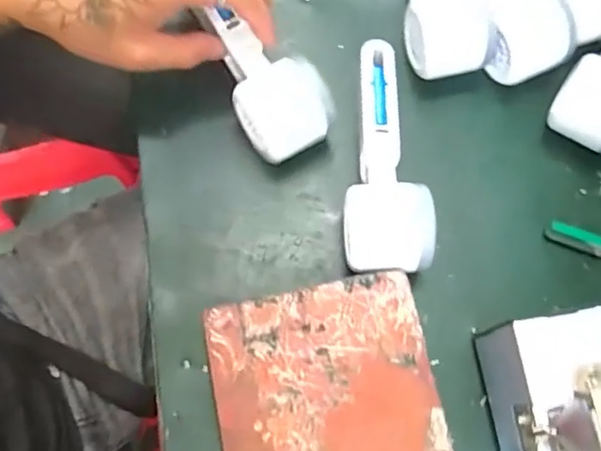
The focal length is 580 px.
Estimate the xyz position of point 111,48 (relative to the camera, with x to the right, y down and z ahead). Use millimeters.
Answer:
(-112, -105, 357)

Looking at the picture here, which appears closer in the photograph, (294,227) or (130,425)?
(294,227)

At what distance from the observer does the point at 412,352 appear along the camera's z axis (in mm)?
349

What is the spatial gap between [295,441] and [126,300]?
0.871 ft

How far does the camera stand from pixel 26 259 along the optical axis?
55.8 cm

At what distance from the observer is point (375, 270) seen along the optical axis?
369 mm

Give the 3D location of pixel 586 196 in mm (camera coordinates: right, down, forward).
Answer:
(216, -22, 427)

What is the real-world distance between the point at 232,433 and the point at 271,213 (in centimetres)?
15.6

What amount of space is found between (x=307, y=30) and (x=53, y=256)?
0.31 m

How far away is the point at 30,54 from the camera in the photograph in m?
0.53

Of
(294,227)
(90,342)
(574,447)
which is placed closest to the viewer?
(574,447)

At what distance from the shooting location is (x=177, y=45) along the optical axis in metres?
0.39

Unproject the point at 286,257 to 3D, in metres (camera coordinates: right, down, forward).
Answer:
(-0.009, 0.023, 0.411)

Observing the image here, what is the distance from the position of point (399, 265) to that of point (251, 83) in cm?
16.2

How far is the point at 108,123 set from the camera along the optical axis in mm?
588

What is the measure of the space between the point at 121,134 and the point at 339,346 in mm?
359

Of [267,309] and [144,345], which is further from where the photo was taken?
[144,345]

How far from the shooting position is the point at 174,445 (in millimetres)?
369

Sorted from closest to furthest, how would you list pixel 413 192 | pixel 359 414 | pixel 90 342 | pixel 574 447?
1. pixel 574 447
2. pixel 359 414
3. pixel 413 192
4. pixel 90 342

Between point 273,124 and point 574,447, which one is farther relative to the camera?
point 273,124

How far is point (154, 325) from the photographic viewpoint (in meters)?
0.39

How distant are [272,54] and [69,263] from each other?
0.28 metres

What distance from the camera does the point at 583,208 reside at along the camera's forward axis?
0.42 m
